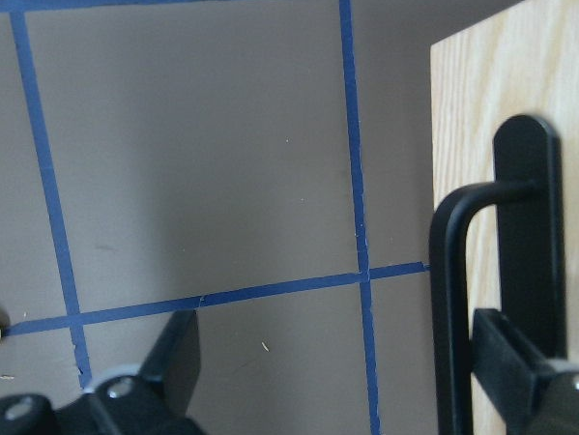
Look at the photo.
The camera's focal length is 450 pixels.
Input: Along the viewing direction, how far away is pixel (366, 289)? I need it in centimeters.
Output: The z-distance from the camera to pixel (366, 289) is 39.6cm.
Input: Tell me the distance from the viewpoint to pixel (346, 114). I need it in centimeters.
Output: The camera sees pixel (346, 114) at a depth of 36.9cm.
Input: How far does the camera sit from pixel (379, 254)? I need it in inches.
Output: Seen from the camera, pixel (379, 254) lies at a depth of 15.5in.
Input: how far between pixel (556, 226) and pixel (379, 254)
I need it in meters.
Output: The straight-line distance between pixel (556, 226) and pixel (379, 254) is 0.233m.
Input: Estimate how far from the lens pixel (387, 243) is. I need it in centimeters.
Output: The distance between the lens and pixel (387, 243) is 39.2cm.
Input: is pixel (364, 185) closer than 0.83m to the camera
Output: Yes.
